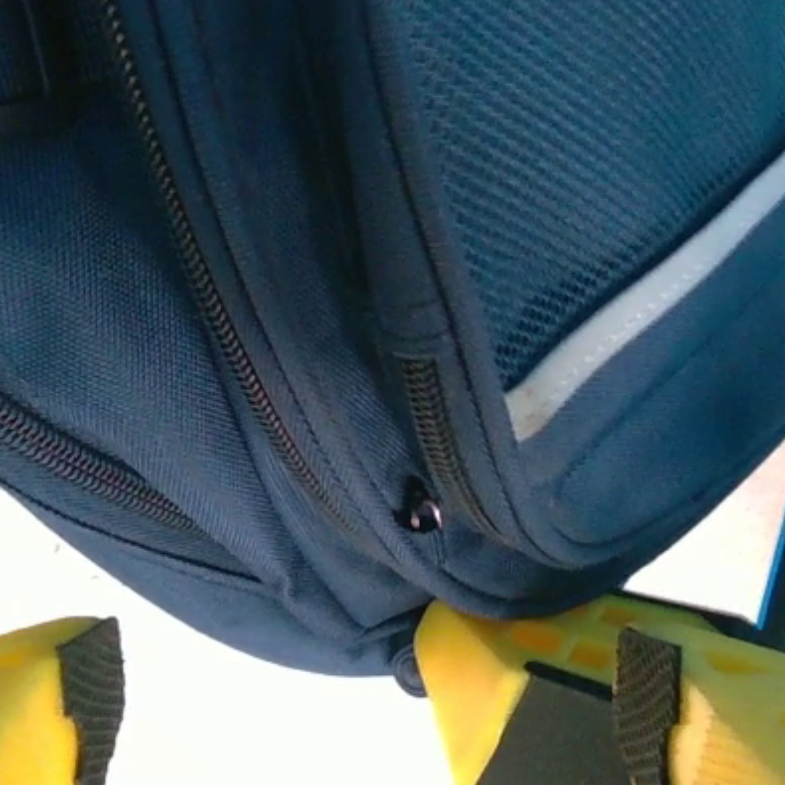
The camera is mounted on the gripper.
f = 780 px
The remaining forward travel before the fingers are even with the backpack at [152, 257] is 1.8 inches.
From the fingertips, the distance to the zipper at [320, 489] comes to 1.6 inches.
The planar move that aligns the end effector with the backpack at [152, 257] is 1.3 inches left and 1.4 inches up.
